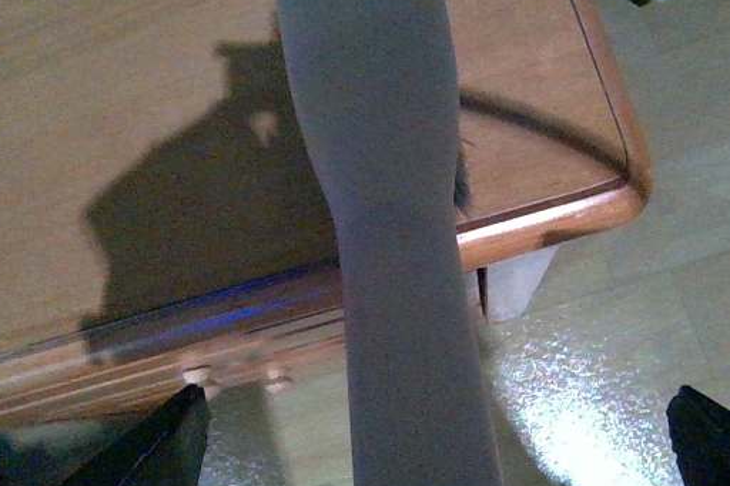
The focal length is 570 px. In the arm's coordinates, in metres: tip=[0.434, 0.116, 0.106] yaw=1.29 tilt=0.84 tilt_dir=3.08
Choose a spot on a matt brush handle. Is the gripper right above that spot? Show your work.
Matt brush handle: at (388, 288)
Where the gripper would land: (432, 408)
Gap right in the picture: about -0.007 m
Gap up in the picture: about 0.021 m
Picture right, in the arm's axes = (cos(yaw), sin(yaw)) = (cos(1.29), sin(1.29)) = (0.277, 0.961)
Picture up, in the arm's axes = (-sin(yaw), cos(yaw)) = (-0.961, 0.277)
Move = gap right * picture right + gap up * picture up = -0.007 * (0.277, 0.961) + 0.021 * (-0.961, 0.277) = (-0.022, -0.001) m
Goal = tip + move = (0.434, 0.116) + (-0.022, -0.001) = (0.412, 0.115) m
Length of the move = sqrt((-0.022)^2 + (-0.001)^2) = 0.022 m
Lined up (within 0.02 m)? 0.022 >= 0.02, so no
